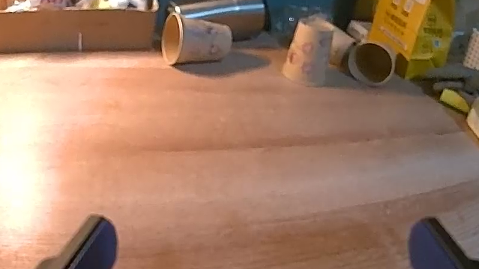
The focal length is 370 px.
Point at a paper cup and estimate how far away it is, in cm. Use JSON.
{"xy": [186, 39], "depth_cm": 48.0}
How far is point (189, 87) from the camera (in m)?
0.466
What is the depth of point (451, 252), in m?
0.087
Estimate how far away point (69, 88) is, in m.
0.405
